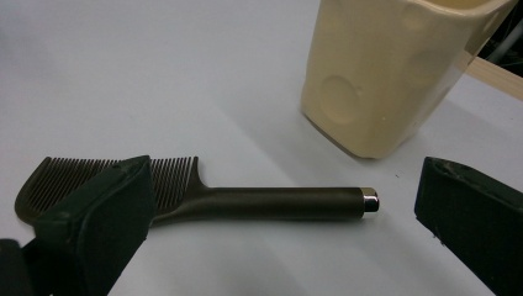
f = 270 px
the handle near (x=253, y=204) width across: 1.7cm
dist the handle near (x=253, y=204) to the comb near (x=188, y=200): 3.8cm
the handle near (x=253, y=204) end-to-end length: 11.3cm
the handle near (x=253, y=204) camera range: 15.4cm
the comb near (x=188, y=200) camera range: 15.7cm
